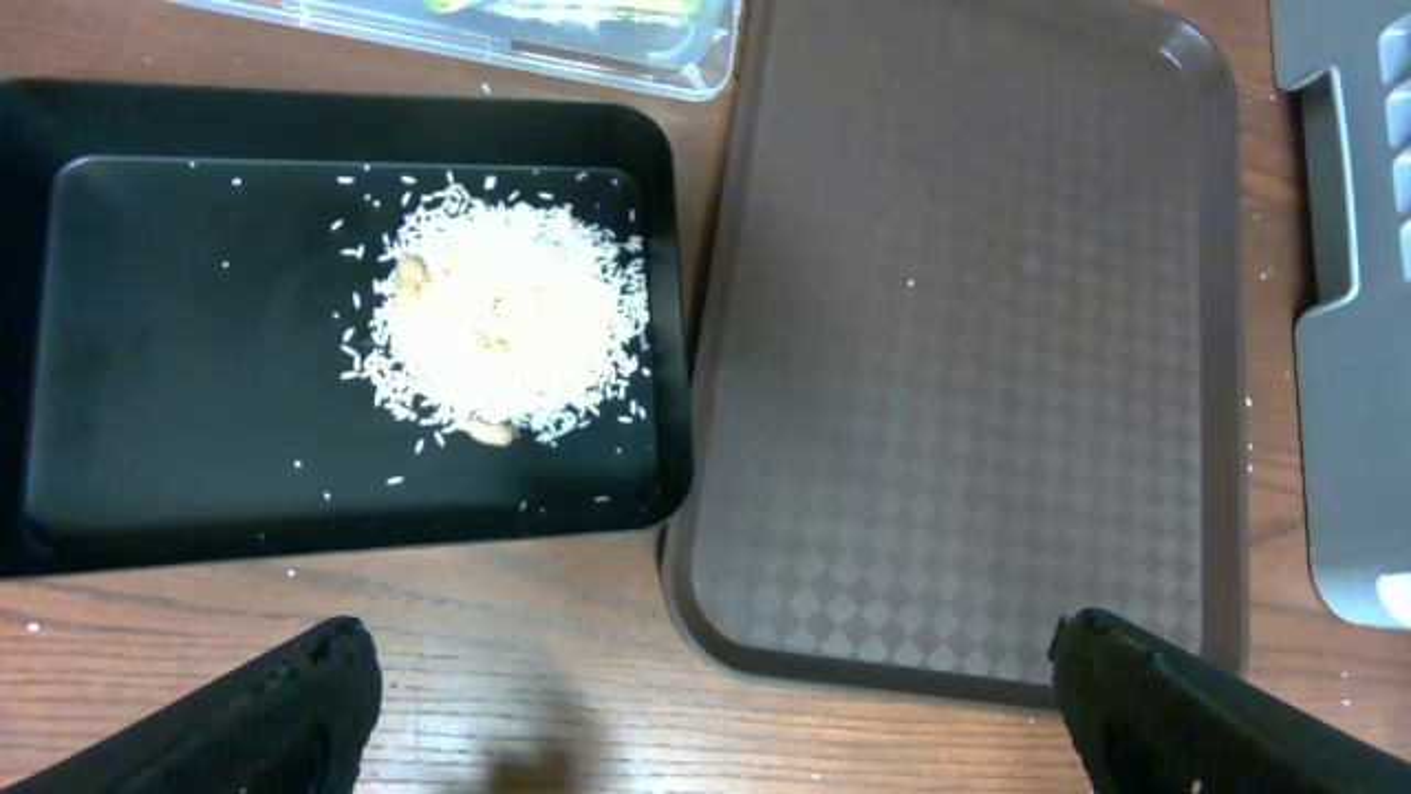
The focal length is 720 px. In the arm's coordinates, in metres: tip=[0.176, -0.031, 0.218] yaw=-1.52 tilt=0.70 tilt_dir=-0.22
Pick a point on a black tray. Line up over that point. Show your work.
Black tray: at (179, 393)
Where the gripper would land: (593, 582)
Gap right in the image: about -0.173 m
Gap up in the image: about 0.075 m
Image right, in the arm's axes = (cos(yaw), sin(yaw)) = (cos(-1.52), sin(-1.52)) = (0.051, -0.999)
Image up, in the arm's axes = (-sin(yaw), cos(yaw)) = (0.999, 0.051)
Move = gap right * image right + gap up * image up = -0.173 * (0.051, -0.999) + 0.075 * (0.999, 0.051) = (0.066, 0.177) m
Goal = tip + move = (0.176, -0.031) + (0.066, 0.177) = (0.242, 0.146) m
Distance to move = sqrt(0.066^2 + 0.177^2) = 0.189 m
Already lined up (within 0.02 m)? 0.189 >= 0.02, so no
